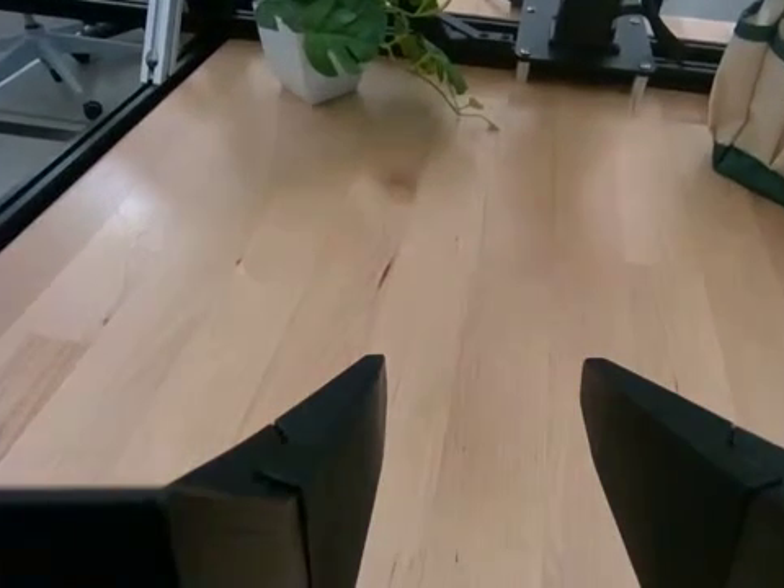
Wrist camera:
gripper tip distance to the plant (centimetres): 31.4
